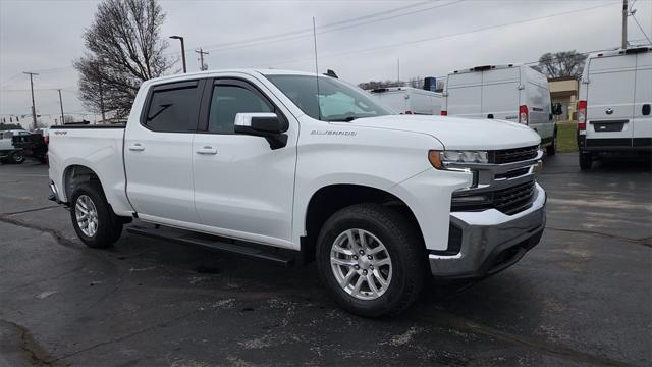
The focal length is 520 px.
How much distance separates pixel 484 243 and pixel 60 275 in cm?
436

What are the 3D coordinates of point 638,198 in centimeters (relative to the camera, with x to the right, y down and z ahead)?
(503, 24, 834)

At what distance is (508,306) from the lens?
4086 millimetres

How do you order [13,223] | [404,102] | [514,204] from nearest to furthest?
1. [514,204]
2. [13,223]
3. [404,102]

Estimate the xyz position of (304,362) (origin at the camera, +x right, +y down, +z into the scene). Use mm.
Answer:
(-140, 1145, 3314)

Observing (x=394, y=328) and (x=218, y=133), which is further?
(x=218, y=133)

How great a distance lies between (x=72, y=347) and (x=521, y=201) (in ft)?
11.3

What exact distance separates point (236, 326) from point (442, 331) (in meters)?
1.52

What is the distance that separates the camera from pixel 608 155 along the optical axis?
39.3ft

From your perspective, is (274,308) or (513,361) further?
(274,308)

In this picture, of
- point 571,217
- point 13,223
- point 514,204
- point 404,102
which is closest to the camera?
point 514,204

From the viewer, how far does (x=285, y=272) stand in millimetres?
5203

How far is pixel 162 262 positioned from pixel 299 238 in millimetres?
2308

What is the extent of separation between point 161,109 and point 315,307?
2.66 m

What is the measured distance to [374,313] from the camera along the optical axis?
384 centimetres

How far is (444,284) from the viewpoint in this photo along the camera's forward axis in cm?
449

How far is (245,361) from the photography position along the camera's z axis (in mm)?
3354

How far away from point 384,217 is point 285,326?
1.11 metres

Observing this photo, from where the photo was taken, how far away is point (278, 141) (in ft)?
13.6

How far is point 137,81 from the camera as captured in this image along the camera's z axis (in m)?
38.3

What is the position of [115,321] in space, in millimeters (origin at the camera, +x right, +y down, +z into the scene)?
(-1669, 1095, 4105)

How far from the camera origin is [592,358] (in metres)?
3.22

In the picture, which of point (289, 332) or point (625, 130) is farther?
point (625, 130)
